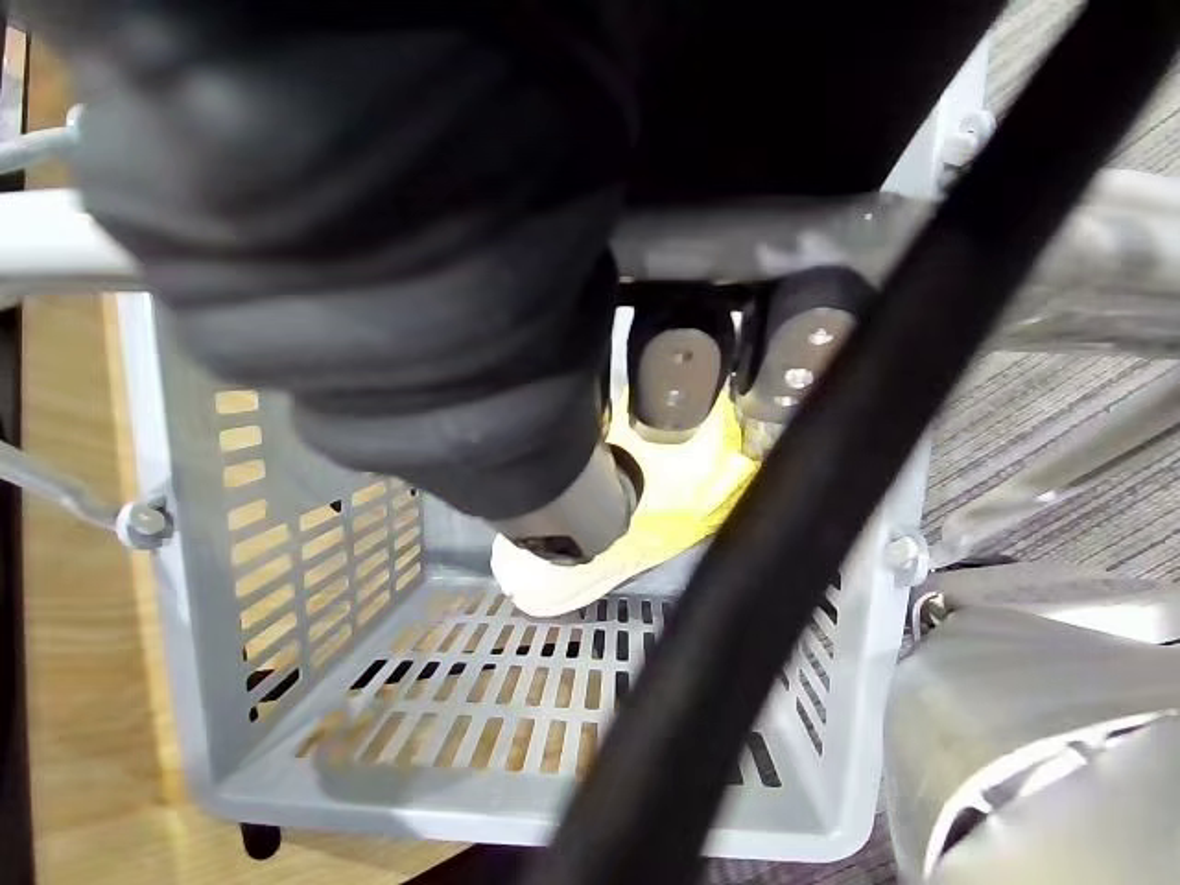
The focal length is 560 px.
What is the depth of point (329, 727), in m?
0.276
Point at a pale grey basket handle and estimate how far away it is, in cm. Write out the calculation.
Position in the image: (39, 235)
Endpoints: (60, 189), (71, 290)
Span in pixels = √((71 − 60)² + (290 − 189)²) = 102 px
True span ≈ 1.6 cm
Distance = focal length × true span ÷ span in pixels = 560 × 1.6 ÷ 102 = 8.8 cm
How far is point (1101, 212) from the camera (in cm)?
7.7
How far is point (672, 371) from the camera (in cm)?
9.7
